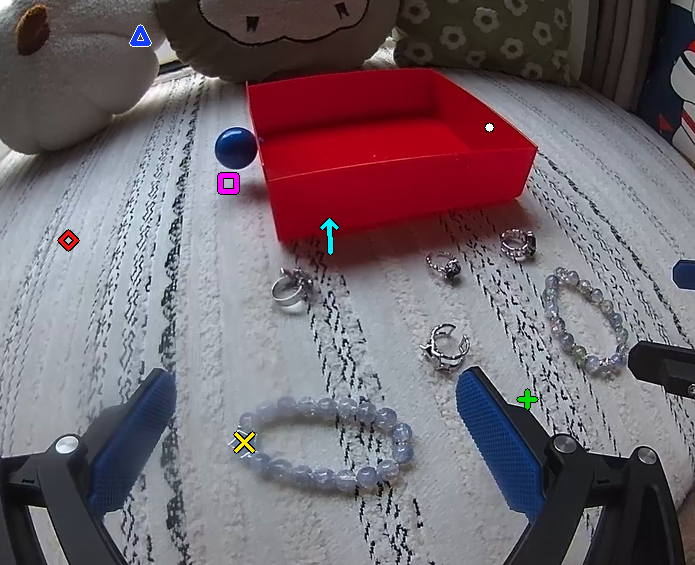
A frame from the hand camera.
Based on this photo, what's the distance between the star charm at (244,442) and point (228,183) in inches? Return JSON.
{"value_in": 8.3}

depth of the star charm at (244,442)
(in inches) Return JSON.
{"value_in": 5.7}

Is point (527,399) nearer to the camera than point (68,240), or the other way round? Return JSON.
{"value": "point (527,399)"}

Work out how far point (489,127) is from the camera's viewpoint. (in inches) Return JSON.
{"value_in": 10.4}

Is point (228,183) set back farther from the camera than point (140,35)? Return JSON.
{"value": false}

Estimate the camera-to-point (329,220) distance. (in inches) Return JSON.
{"value_in": 8.5}

